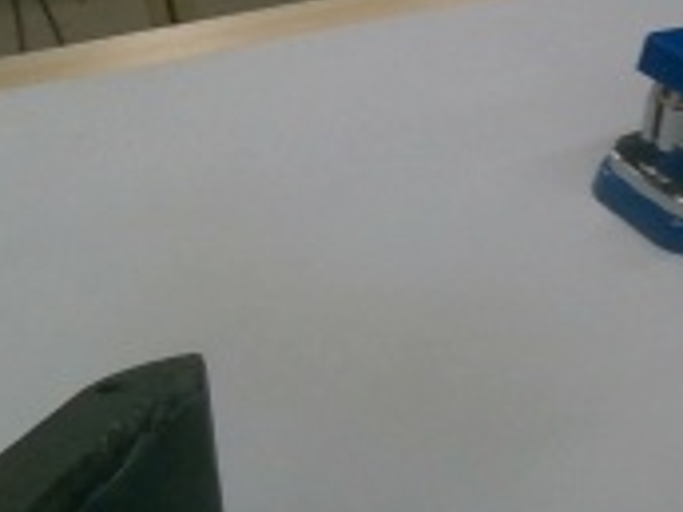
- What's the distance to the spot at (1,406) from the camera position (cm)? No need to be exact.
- Roughly 24 centimetres from the viewpoint.
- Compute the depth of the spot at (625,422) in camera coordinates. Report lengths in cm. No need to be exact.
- About 21 centimetres from the camera.
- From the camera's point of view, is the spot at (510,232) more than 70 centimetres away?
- No
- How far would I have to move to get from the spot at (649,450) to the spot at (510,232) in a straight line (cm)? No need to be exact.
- ~10 centimetres
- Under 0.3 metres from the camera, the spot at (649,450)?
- Yes
